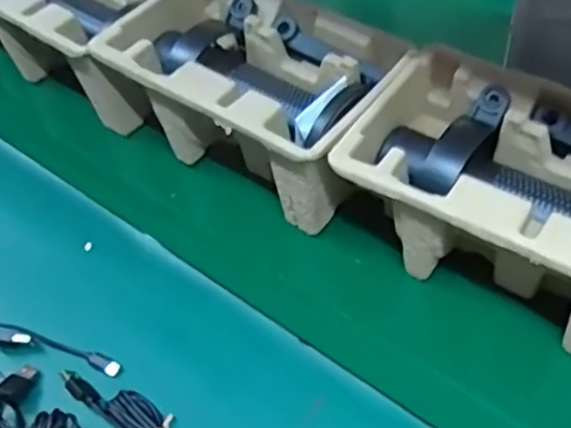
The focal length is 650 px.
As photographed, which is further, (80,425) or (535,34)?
(535,34)

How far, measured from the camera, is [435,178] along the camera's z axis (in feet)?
1.431

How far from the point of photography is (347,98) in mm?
469

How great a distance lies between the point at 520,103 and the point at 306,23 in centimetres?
19.0

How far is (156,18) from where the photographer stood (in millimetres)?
568

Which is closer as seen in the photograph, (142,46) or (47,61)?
(142,46)

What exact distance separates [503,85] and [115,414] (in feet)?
1.140

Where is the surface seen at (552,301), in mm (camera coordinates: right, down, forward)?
(193, 63, 453)

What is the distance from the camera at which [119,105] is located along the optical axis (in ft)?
2.032

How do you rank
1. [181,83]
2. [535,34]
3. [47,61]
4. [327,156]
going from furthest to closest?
1. [47,61]
2. [535,34]
3. [181,83]
4. [327,156]

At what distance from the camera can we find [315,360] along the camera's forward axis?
45.6cm

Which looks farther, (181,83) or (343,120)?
(181,83)

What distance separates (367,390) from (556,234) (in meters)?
0.163

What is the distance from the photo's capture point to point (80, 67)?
23.35 inches

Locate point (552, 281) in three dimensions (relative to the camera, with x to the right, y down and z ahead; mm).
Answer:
(186, 47, 437)

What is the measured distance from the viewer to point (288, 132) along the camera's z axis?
18.94 inches

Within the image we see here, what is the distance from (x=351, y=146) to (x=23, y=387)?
0.276m

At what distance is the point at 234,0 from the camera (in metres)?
0.557

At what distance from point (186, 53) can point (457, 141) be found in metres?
0.226

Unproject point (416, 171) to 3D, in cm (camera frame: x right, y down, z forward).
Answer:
(8.9, -2.9, 43.6)

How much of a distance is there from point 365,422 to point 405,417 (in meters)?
0.027

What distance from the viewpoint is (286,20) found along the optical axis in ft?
1.774

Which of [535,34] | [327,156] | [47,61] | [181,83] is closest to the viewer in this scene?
[327,156]
